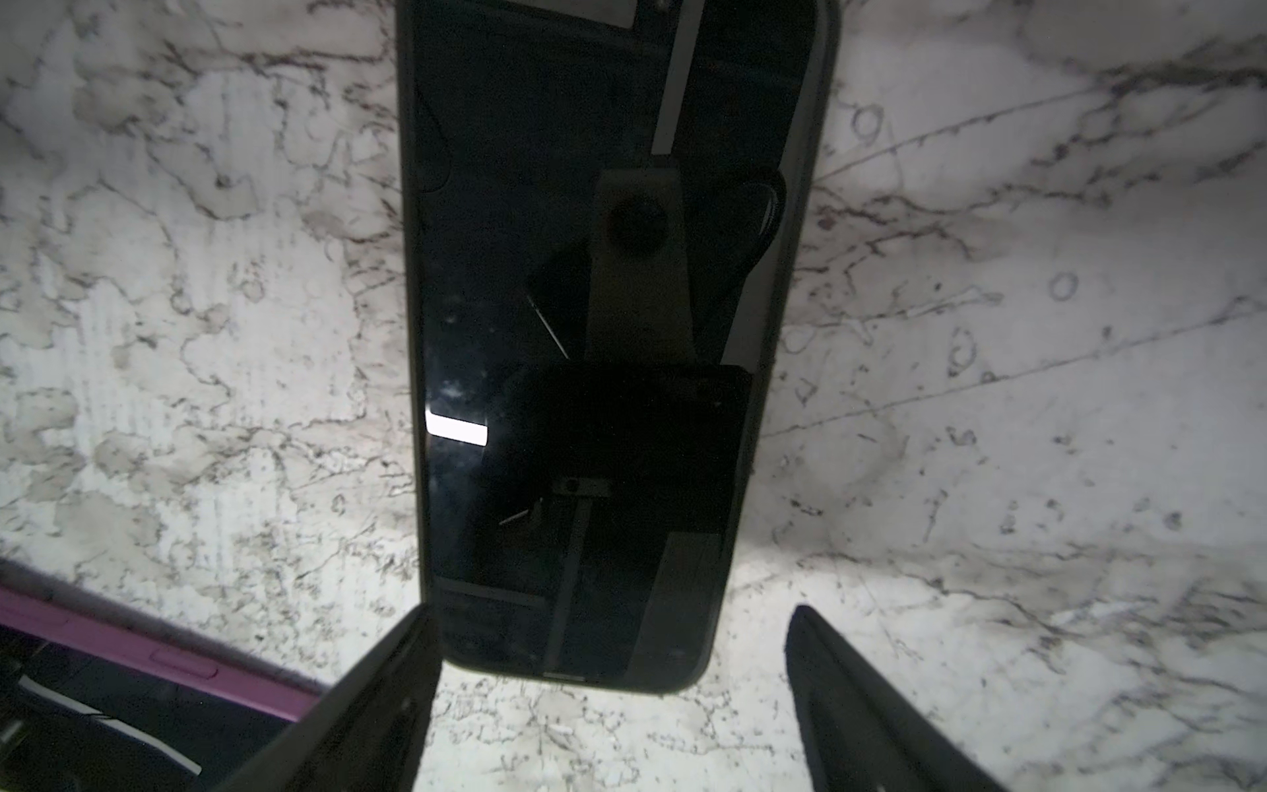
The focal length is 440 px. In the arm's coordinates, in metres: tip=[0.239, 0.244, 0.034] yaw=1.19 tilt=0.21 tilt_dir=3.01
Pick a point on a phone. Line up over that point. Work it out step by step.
Phone: pixel (609, 130)
Going straight down, the gripper lands at: (615, 569)
Error right in the image ≈ -0.002 m
Error up in the image ≈ 0.095 m
Image right, in the arm's axes = (cos(yaw), sin(yaw)) = (cos(1.19), sin(1.19)) = (0.372, 0.928)
Image up, in the arm's axes = (-sin(yaw), cos(yaw)) = (-0.928, 0.372)
Move = error right × image right + error up × image up = -0.002 × (0.372, 0.928) + 0.095 × (-0.928, 0.372) = (-0.089, 0.033) m
Target = tip + move = (0.239, 0.244) + (-0.089, 0.033) = (0.150, 0.277) m
Distance to move = √((-0.089)² + 0.033²) = 0.095 m
Lined up already (within 0.02 m)? 0.095 ≥ 0.02, so no
